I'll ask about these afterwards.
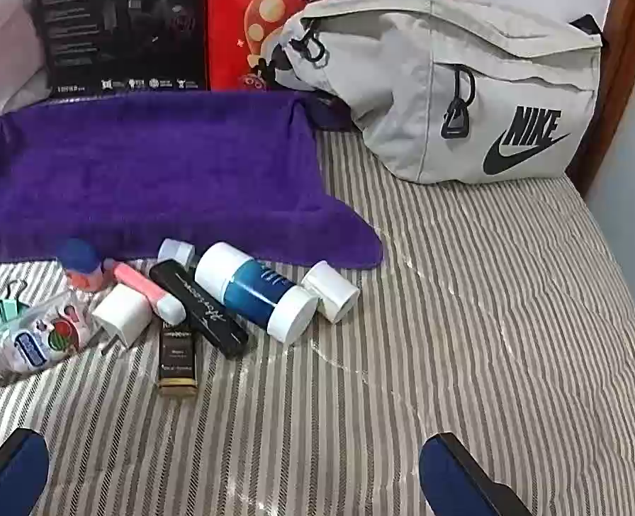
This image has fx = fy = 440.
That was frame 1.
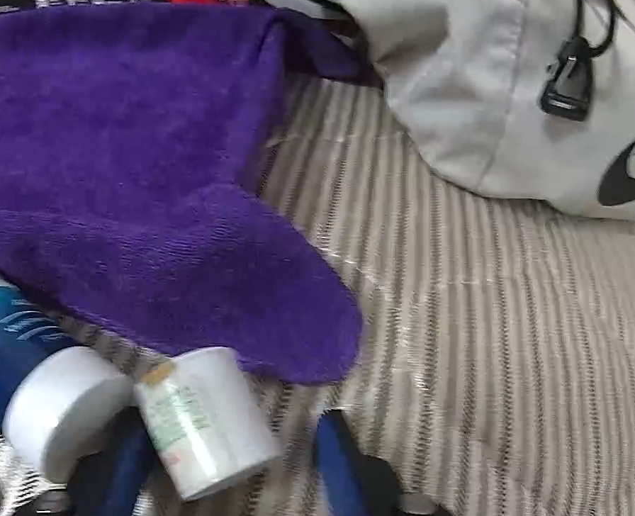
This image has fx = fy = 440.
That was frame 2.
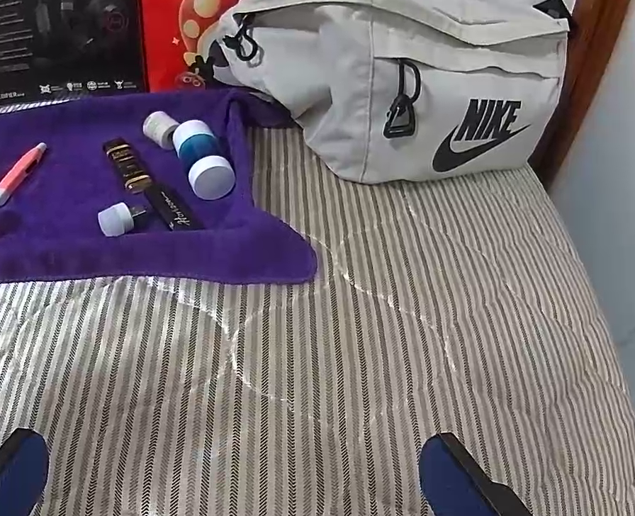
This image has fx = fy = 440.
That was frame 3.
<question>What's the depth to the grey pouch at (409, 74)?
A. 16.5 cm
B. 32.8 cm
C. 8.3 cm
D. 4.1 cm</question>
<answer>B.</answer>
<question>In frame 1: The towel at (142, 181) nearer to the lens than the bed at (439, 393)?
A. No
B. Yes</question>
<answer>A.</answer>
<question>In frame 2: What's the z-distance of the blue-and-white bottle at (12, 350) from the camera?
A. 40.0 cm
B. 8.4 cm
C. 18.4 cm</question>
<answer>B.</answer>
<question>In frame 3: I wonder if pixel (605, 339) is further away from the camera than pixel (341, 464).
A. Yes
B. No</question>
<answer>A.</answer>
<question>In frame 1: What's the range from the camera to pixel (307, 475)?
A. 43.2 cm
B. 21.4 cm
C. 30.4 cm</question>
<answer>B.</answer>
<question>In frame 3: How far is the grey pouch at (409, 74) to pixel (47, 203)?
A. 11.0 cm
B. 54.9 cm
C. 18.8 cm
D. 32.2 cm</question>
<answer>D.</answer>
